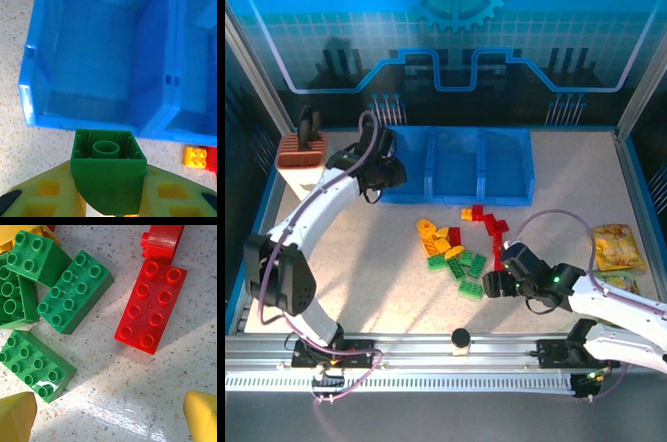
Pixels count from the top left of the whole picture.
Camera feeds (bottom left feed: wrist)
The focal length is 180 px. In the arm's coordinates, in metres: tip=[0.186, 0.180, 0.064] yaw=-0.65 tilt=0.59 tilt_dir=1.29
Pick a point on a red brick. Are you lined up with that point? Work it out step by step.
Red brick: pixel (151, 306)
Where the gripper would land: (125, 382)
Gap right in the picture ≈ 0.023 m
Gap up in the picture ≈ 0.058 m
Picture right, in the arm's axes = (cos(yaw), sin(yaw)) = (cos(-0.65), sin(-0.65)) = (0.796, -0.605)
Picture up, in the arm's axes = (-sin(yaw), cos(yaw)) = (0.605, 0.796)
Move = gap right × picture right + gap up × picture up = 0.023 × (0.796, -0.605) + 0.058 × (0.605, 0.796) = (0.053, 0.032) m
Target = tip + move = (0.186, 0.180) + (0.053, 0.032) = (0.239, 0.212) m
Distance to move = √(0.053² + 0.032²) = 0.062 m
Lined up (within 0.02 m)? 0.062 ≥ 0.02, so no
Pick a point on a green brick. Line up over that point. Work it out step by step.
Green brick: pixel (35, 365)
Where the gripper would land: (125, 382)
Gap right in the picture ≈ -0.069 m
Gap up in the picture ≈ 0.015 m
Picture right, in the arm's axes = (cos(yaw), sin(yaw)) = (cos(-0.65), sin(-0.65)) = (0.796, -0.605)
Picture up, in the arm's axes = (-sin(yaw), cos(yaw)) = (0.605, 0.796)
Move = gap right × picture right + gap up × picture up = -0.069 × (0.796, -0.605) + 0.015 × (0.605, 0.796) = (-0.046, 0.054) m
Target = tip + move = (0.186, 0.180) + (-0.046, 0.054) = (0.140, 0.234) m
Distance to move = √((-0.046)² + 0.054²) = 0.071 m
Lined up to begin with (within 0.02 m)? 0.071 ≥ 0.02, so no
